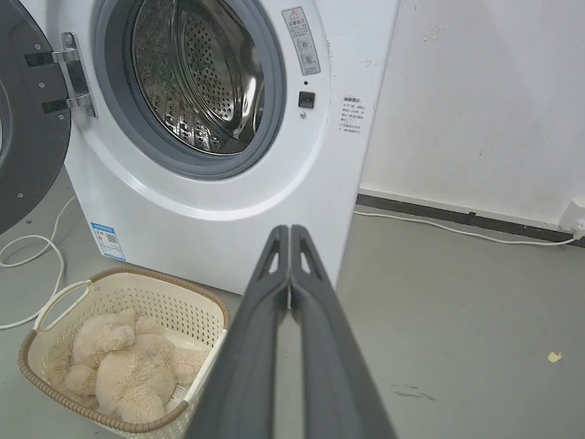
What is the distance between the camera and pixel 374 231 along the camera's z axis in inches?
38.97

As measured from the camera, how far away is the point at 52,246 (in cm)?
82.5

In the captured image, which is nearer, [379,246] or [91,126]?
[91,126]

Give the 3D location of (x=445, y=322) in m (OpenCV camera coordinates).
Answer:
(0.362, 0.242, 0.714)

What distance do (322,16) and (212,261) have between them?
0.50m

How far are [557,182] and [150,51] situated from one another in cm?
112.2

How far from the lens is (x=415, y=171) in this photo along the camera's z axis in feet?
3.20

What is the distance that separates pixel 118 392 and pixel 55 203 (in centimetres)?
85.7

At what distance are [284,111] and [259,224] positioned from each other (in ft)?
0.69

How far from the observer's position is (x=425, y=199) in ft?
3.35

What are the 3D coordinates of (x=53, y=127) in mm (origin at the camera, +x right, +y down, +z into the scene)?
(-410, -159, 490)

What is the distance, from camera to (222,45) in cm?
74.3

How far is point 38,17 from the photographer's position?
442 millimetres

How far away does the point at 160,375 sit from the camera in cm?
48.4

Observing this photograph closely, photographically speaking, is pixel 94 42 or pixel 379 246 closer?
pixel 94 42

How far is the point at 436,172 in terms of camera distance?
0.96 meters

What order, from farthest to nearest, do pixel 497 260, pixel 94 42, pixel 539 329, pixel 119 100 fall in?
pixel 497 260, pixel 539 329, pixel 119 100, pixel 94 42

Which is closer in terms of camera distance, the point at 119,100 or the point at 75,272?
the point at 119,100

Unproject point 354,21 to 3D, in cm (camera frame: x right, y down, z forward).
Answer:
(7.2, -22.9, 34.2)

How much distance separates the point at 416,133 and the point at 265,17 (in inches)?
26.30

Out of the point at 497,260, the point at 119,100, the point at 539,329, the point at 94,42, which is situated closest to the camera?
the point at 94,42

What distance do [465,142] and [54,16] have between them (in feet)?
3.27

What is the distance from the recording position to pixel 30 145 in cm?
47.1
